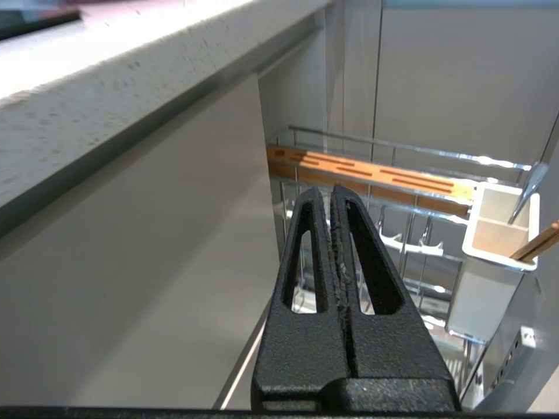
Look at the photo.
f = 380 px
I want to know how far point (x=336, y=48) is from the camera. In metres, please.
Approx. 0.66 m.
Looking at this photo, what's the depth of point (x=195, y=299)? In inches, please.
Approx. 15 in.
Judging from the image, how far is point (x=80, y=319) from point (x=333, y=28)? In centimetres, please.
Approx. 57 cm.
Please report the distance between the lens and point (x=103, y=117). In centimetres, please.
Approx. 22 cm.
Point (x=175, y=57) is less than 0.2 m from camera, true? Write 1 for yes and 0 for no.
0
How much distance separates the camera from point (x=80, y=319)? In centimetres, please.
Approx. 25 cm.
